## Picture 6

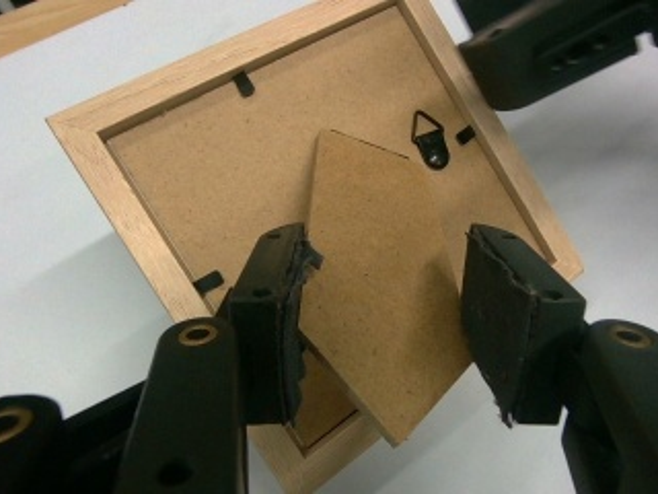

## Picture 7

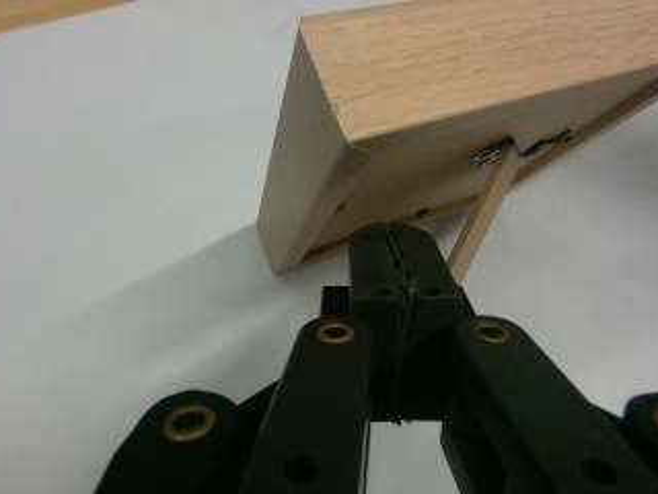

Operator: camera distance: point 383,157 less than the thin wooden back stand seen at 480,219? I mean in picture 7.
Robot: yep
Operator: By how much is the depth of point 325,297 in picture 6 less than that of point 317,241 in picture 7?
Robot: 3.3 in
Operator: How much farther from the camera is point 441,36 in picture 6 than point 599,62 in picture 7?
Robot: 2.1 in
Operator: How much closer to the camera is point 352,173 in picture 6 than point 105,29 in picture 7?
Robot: 7.0 in
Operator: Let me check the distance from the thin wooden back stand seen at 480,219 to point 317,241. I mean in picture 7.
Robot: approximately 2.5 in
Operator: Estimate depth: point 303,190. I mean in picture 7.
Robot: approximately 4.4 in
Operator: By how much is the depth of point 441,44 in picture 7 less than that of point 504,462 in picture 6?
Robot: 2.1 in
